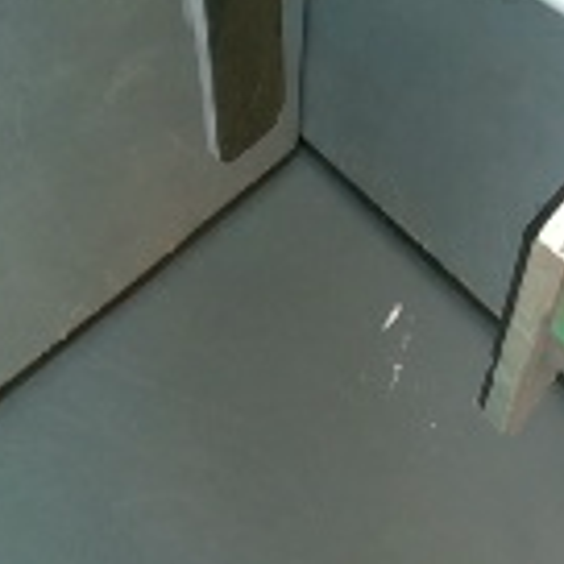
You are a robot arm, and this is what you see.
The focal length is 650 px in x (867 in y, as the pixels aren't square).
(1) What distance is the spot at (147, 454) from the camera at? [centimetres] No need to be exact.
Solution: approx. 34 cm
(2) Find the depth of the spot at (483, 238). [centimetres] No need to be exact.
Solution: approx. 36 cm
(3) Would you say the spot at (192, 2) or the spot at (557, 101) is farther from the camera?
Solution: the spot at (557, 101)
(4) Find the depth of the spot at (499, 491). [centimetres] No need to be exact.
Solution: approx. 31 cm
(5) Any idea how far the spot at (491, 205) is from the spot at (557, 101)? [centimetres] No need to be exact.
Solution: approx. 5 cm
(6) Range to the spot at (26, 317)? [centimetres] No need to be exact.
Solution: approx. 36 cm
